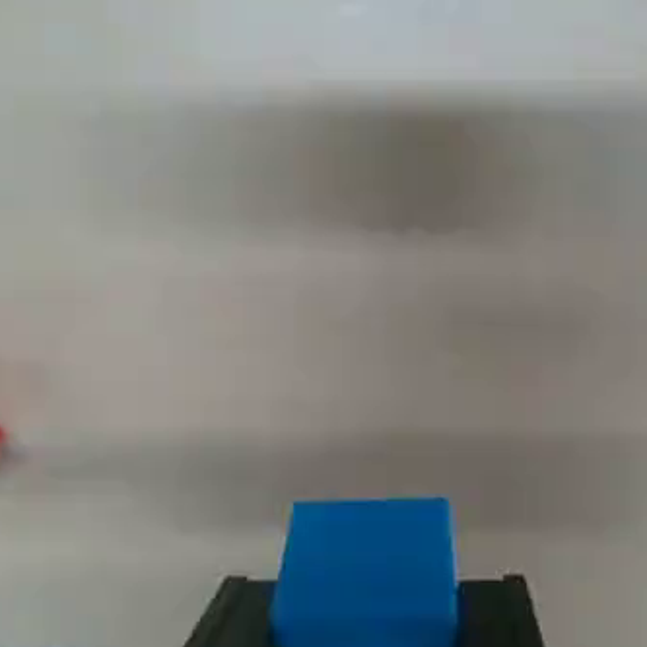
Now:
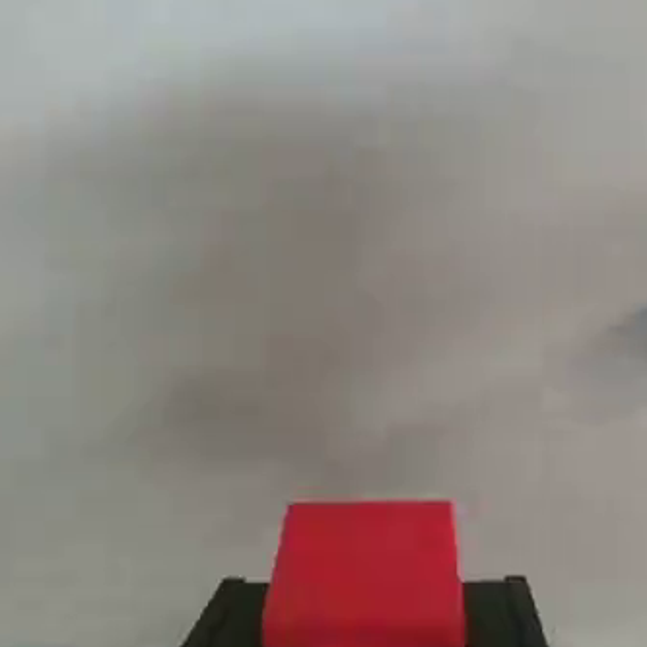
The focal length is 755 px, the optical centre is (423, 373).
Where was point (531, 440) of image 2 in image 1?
[92, 505]
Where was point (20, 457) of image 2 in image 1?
out of view
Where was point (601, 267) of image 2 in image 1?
[207, 341]
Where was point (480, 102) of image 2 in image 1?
[81, 88]
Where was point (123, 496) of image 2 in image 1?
out of view
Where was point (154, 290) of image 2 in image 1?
out of view
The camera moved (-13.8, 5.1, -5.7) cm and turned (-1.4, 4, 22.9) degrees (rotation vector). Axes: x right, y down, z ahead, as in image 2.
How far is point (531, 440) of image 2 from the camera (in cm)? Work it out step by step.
Match in image 1: (92, 505)
Lens distortion: small
Corrected for the turn = (92, 505) rotated by (1.4, -4, -22.9) degrees = (108, 622)
Shift in x = 108 - 531 = -423 px
Pixels from centre = 108 - 423 = -315 px
Depth = (focal length × move right - pixels from centre × move ahead) / shift = (755 × (-13.8) - (-315) × (-5.7)) / (-423) = (-10419 - 1795.5) / (-423) = -12214.5 / (-423) = 28.9 cm
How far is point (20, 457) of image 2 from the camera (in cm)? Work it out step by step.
Match in image 1: out of view, so can't triangulate
Estimated depth ≈ 24.9 cm
